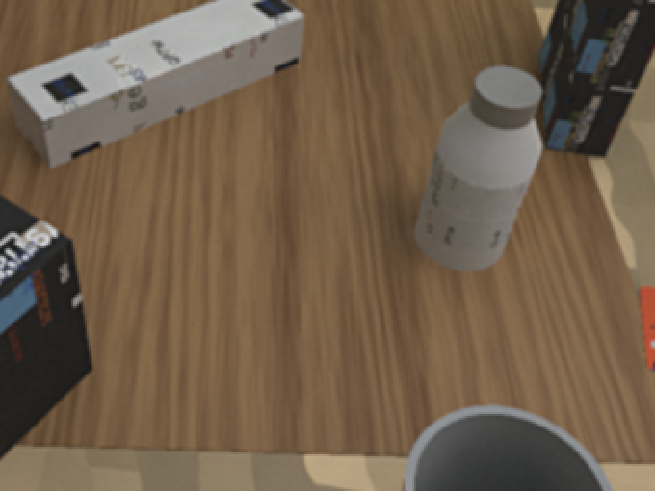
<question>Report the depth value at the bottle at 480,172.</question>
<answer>Roughly 429 mm.</answer>
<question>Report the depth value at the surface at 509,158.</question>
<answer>Roughly 426 mm.</answer>
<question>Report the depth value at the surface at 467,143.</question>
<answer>Roughly 428 mm.</answer>
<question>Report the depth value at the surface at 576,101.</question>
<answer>Roughly 524 mm.</answer>
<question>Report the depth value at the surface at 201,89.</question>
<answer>Roughly 539 mm.</answer>
